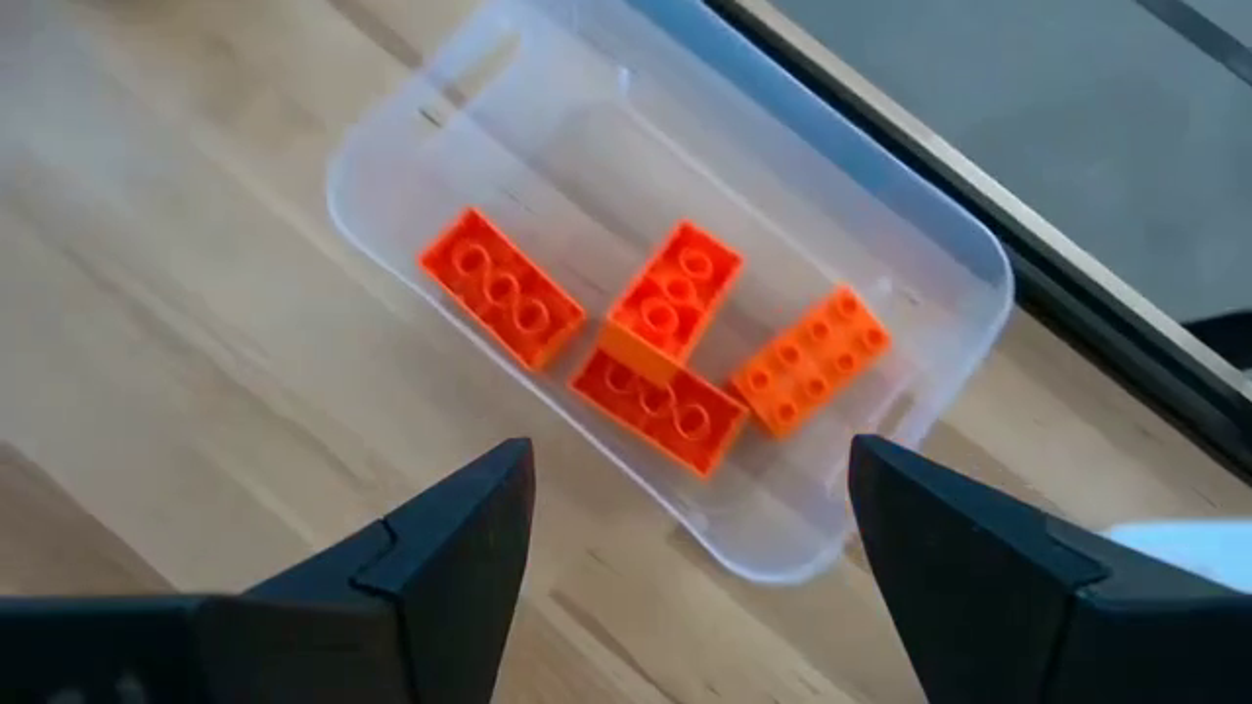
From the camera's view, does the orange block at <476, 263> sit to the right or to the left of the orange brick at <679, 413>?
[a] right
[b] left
b
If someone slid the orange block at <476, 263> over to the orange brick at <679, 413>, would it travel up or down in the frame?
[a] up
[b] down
b
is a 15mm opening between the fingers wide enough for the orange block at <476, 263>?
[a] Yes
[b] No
b
